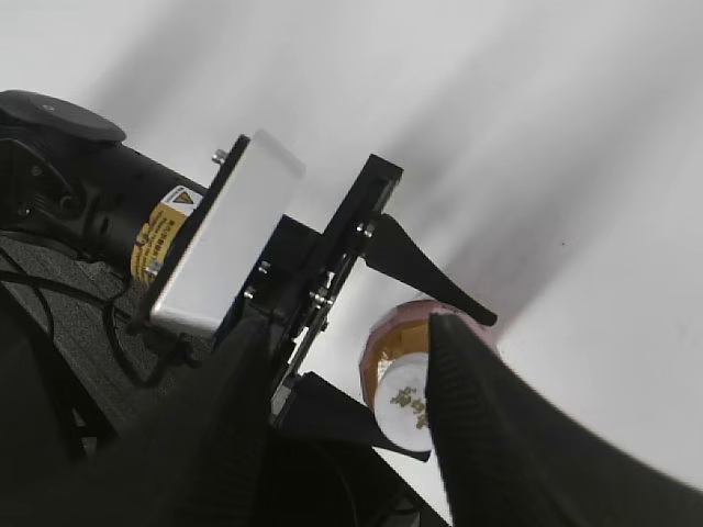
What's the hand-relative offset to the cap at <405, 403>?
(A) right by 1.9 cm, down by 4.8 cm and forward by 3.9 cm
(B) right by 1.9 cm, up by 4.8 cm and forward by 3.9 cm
(A) right by 1.9 cm, down by 4.8 cm and forward by 3.9 cm
